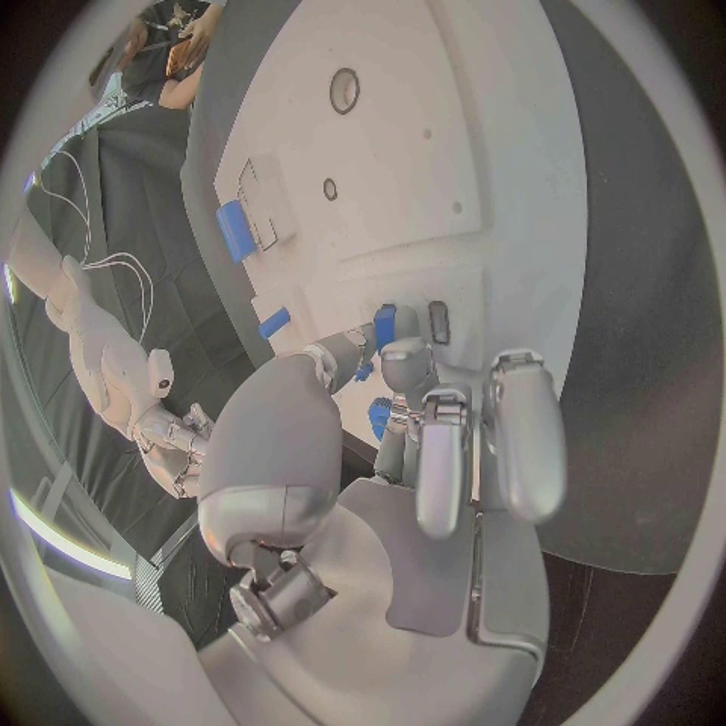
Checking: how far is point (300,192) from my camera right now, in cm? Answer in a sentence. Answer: In this image, the depth of point (300,192) is roughly 13.4 cm.
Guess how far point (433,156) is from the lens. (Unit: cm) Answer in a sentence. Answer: The camera is separated from point (433,156) by 7.1 cm.
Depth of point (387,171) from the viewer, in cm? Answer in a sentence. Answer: Point (387,171) lies at roughly 8.7 cm from the camera.
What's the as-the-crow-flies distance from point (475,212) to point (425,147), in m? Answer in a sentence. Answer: As the crow flies, point (475,212) to point (425,147) is 0.033 m.
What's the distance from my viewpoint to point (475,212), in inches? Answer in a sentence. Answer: From the viewpoint of this photo, point (475,212) is 2.9 in away.
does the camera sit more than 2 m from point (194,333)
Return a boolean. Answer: False
